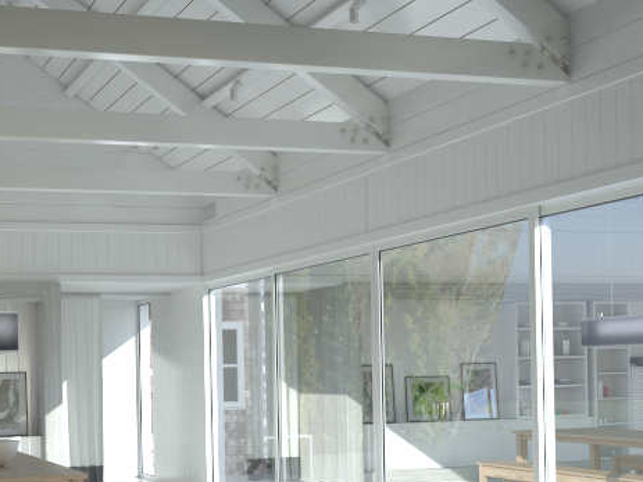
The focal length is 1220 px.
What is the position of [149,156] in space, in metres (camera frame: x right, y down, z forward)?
(-1.91, -0.94, 13.63)

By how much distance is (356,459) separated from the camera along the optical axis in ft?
33.0

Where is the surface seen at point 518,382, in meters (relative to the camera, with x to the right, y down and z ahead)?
(1.25, 0.91, 7.92)

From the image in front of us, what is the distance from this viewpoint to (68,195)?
1322cm

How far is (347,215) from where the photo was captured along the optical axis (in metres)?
10.3

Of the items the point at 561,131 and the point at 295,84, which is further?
the point at 295,84

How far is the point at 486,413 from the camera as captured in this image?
8.25 meters

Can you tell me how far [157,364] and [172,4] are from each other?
629 cm

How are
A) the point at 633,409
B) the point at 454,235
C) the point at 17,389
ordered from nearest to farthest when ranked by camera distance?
the point at 633,409 → the point at 454,235 → the point at 17,389

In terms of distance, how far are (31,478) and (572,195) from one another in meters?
3.82

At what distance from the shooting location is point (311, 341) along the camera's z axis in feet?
36.0

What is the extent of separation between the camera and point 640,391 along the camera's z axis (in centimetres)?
691

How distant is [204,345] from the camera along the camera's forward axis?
13.7m

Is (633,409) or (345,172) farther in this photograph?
(345,172)

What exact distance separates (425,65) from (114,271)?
6.96 meters

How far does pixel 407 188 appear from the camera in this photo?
9315 millimetres

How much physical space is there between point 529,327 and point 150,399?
32.4 feet

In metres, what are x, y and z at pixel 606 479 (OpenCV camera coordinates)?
(1.63, 1.38, 7.14)

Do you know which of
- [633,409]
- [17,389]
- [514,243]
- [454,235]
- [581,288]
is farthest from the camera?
[17,389]

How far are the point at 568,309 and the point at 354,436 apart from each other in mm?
3067

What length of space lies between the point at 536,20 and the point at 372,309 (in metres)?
3.10

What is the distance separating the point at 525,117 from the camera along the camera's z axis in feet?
26.0

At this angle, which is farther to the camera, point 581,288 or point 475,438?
point 475,438
